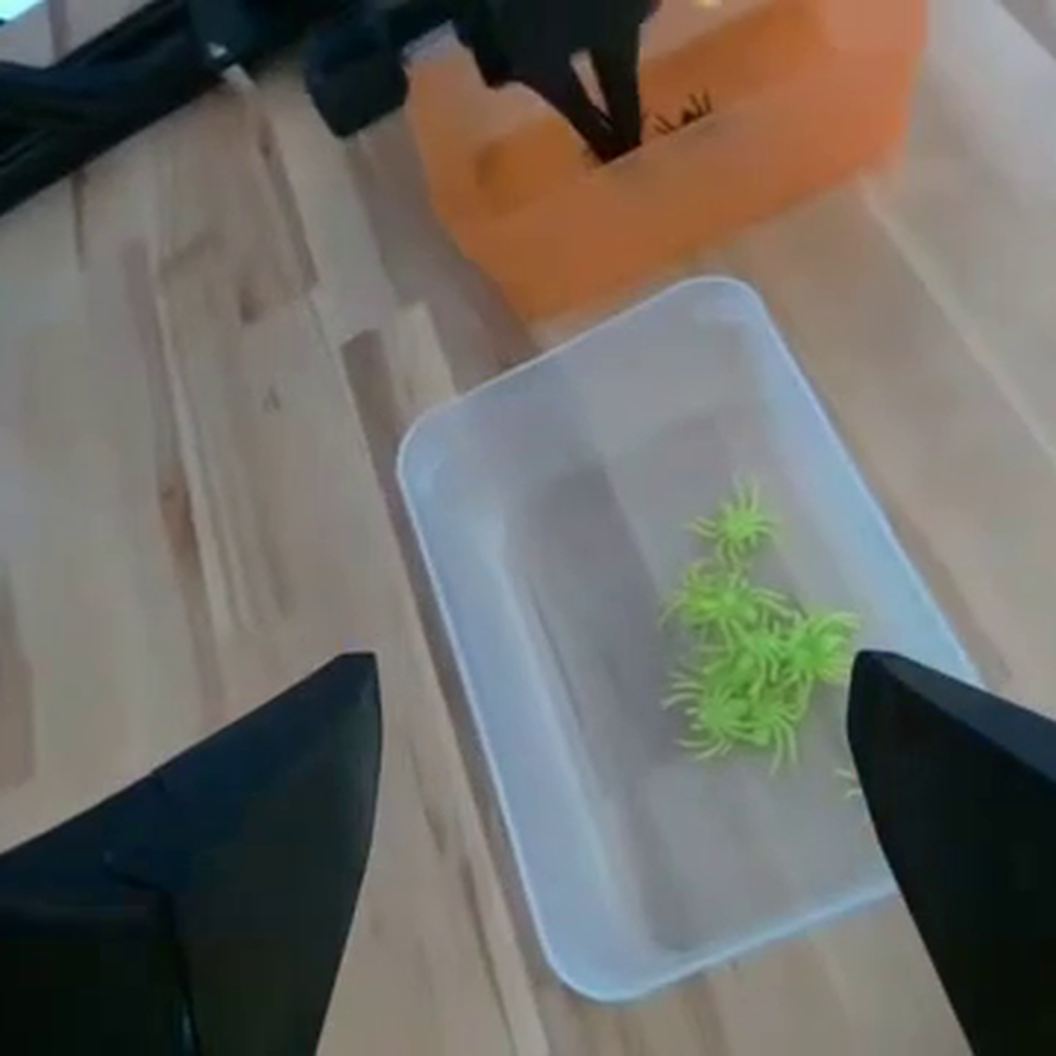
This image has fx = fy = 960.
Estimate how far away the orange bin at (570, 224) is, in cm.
35.5
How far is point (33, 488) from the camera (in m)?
0.47
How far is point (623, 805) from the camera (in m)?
0.31
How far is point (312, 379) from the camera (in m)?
0.43
